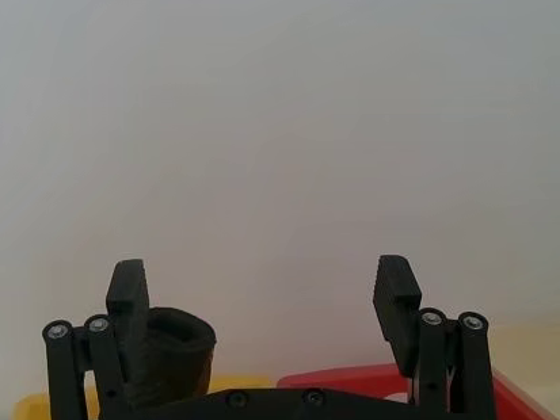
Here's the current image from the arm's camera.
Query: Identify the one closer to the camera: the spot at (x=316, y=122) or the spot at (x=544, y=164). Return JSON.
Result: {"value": "spot at (x=316, y=122)"}
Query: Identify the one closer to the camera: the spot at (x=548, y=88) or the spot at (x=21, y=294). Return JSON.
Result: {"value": "spot at (x=21, y=294)"}
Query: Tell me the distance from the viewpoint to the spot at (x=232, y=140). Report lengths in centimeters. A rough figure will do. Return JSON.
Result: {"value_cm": 41}
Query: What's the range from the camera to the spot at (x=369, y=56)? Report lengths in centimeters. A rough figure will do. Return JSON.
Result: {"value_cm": 43}
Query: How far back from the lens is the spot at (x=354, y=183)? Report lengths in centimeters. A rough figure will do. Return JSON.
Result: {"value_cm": 46}
